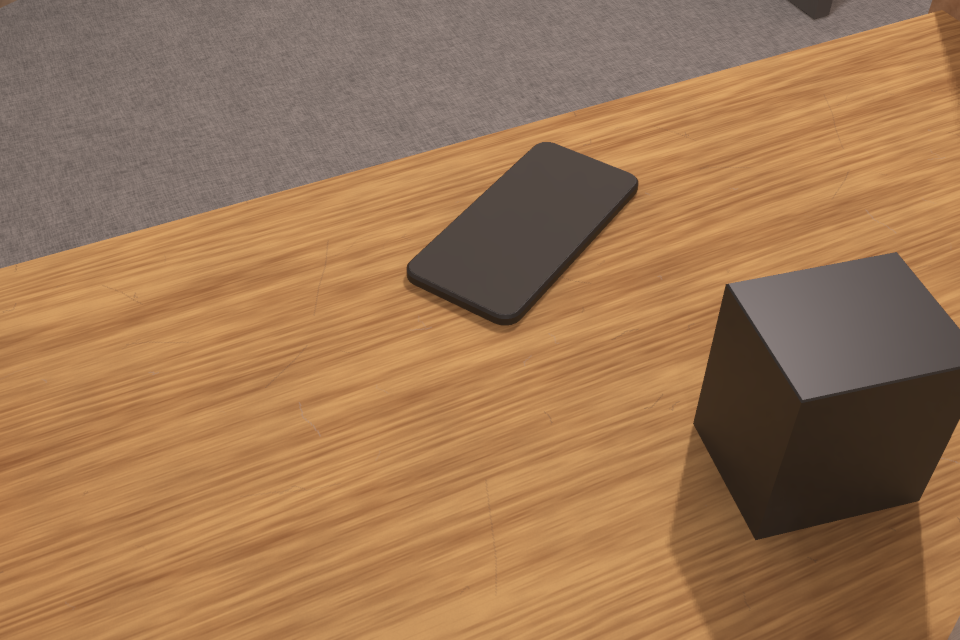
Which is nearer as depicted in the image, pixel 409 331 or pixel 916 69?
pixel 409 331

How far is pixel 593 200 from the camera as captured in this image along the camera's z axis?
66.8 centimetres

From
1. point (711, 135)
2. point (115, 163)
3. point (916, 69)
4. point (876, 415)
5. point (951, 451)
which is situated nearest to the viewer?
point (876, 415)

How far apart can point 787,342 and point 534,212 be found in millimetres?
232

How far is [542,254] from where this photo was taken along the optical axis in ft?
2.07

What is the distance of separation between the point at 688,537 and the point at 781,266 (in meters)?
0.20

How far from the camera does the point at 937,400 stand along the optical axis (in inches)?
18.26

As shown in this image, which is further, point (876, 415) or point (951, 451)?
point (951, 451)

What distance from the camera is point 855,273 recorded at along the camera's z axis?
1.611ft

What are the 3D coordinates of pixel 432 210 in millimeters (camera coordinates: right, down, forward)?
(-29, -67, 672)

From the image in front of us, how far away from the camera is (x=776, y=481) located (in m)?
0.47

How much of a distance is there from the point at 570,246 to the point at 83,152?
1275 millimetres

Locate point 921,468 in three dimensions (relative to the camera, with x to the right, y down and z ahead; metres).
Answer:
(0.200, 0.067, 0.501)

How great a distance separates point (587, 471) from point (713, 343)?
0.09 meters

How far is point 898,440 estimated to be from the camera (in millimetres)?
478

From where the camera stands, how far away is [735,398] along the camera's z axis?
0.50 meters

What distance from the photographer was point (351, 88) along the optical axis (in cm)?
184.0
